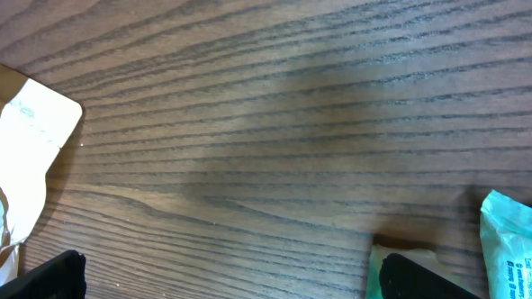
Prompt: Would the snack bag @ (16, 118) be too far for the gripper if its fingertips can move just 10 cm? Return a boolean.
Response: True

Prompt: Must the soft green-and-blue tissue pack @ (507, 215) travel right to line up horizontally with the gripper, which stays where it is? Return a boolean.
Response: False

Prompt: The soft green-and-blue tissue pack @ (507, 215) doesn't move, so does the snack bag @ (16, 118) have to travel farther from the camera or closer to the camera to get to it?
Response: Closer

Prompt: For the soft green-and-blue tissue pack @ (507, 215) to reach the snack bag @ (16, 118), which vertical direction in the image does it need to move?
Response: Up

